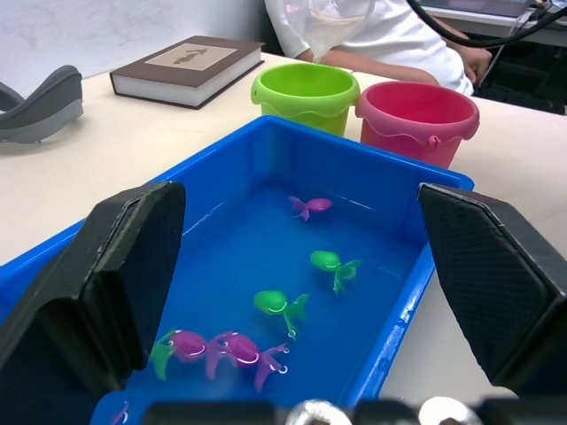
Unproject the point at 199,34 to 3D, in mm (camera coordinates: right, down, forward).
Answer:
(-198, -429, 840)

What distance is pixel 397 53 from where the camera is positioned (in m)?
0.863

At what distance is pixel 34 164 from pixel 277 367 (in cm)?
40.7

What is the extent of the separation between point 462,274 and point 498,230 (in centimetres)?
1.5

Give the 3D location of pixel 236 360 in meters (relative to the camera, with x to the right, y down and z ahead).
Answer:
(-0.027, 0.092, 0.211)

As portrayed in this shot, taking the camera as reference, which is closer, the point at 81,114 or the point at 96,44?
the point at 81,114

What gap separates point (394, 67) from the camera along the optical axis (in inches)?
32.87

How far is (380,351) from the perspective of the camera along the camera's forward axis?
0.517ft

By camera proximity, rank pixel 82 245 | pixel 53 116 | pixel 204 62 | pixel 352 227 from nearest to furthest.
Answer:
pixel 82 245, pixel 352 227, pixel 53 116, pixel 204 62

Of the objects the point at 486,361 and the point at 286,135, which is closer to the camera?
the point at 486,361

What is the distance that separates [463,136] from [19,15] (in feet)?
2.238

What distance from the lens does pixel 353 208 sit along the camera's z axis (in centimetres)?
31.1

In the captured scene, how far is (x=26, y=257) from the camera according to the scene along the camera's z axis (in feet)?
0.659

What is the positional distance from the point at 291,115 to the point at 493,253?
12.08 inches

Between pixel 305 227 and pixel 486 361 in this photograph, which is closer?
pixel 486 361

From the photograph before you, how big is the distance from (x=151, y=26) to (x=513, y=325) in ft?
2.837

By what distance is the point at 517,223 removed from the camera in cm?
6.7

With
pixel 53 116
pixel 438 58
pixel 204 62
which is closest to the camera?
pixel 53 116

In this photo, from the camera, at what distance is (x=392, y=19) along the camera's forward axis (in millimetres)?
846

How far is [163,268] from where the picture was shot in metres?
0.079

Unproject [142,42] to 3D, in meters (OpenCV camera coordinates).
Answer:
(-0.299, -0.361, 0.743)

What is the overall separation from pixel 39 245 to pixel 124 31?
0.654 metres

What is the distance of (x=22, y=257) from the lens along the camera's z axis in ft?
0.660
